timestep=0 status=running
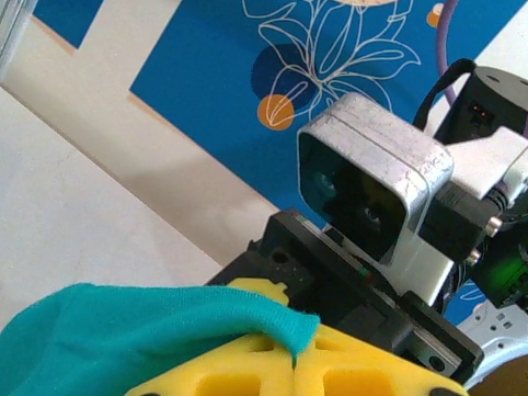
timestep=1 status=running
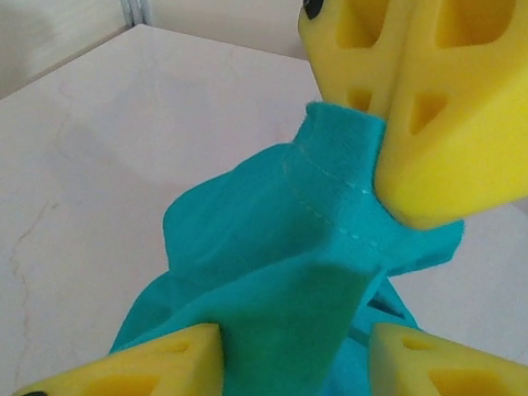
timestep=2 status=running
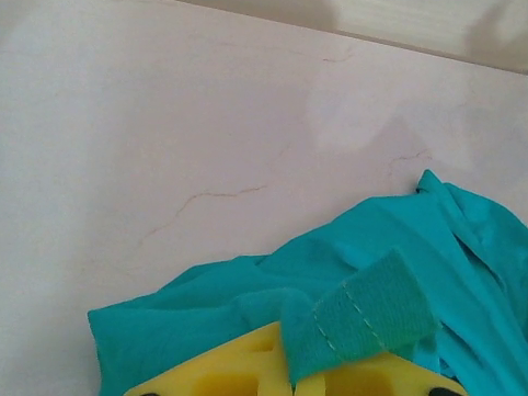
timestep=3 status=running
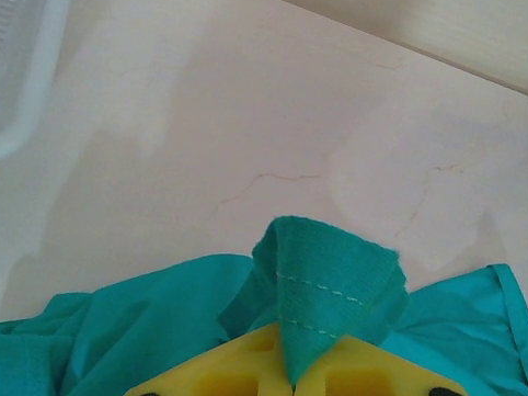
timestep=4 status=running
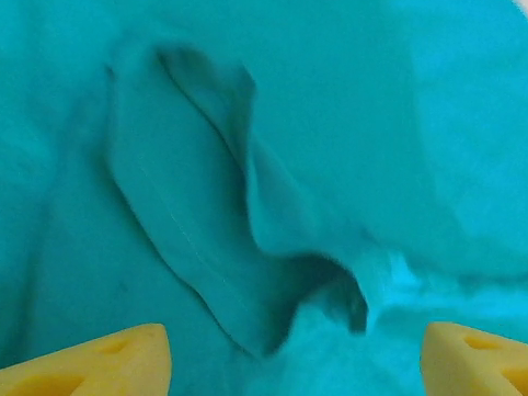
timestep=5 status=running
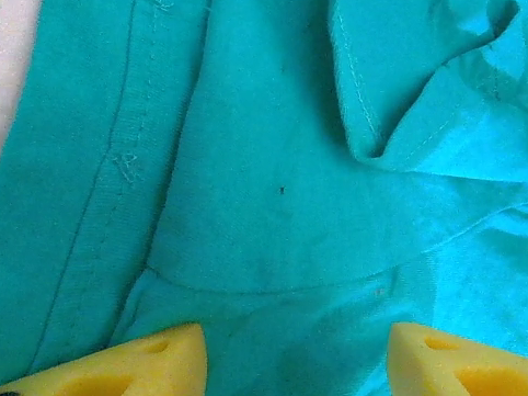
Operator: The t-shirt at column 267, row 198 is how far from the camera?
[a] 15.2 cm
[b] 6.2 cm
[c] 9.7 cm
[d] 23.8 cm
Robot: c
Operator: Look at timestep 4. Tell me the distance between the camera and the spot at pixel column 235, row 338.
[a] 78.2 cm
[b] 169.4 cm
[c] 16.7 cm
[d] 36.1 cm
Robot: c
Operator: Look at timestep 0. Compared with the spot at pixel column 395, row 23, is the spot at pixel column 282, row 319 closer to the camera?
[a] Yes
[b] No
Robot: a
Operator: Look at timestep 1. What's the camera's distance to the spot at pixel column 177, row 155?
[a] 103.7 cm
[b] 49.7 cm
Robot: b
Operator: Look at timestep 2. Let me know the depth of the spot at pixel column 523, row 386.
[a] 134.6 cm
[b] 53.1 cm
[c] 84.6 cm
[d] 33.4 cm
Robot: d
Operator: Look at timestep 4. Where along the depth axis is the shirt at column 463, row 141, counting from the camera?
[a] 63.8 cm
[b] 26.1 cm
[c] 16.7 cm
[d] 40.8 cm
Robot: b
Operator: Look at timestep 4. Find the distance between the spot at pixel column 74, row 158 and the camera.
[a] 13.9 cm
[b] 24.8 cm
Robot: a
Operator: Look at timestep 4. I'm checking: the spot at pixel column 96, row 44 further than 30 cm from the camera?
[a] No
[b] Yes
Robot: a
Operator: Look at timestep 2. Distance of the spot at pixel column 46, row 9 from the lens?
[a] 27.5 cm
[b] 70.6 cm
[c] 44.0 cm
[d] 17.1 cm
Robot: c
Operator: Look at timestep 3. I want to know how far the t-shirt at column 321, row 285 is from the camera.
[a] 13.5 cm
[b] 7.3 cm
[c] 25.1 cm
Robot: b
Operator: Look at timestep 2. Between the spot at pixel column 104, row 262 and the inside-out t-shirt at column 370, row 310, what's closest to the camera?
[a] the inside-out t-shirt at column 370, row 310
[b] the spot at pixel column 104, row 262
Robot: a
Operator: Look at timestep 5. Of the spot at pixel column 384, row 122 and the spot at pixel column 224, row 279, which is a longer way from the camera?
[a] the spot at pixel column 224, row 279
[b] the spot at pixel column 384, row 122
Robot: b
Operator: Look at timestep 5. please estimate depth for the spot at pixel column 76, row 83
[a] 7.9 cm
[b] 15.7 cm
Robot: a
